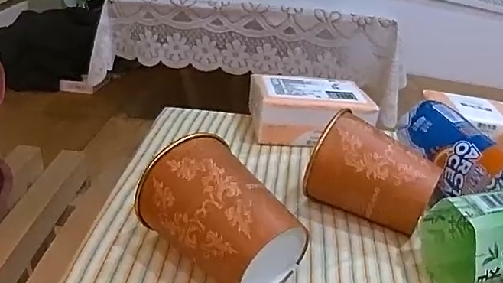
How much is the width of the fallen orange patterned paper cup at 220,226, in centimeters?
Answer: Approx. 5.8 cm
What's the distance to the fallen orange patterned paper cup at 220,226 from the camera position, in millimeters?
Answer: Approx. 243 mm
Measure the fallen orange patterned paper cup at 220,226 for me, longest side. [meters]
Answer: Approx. 0.104 m
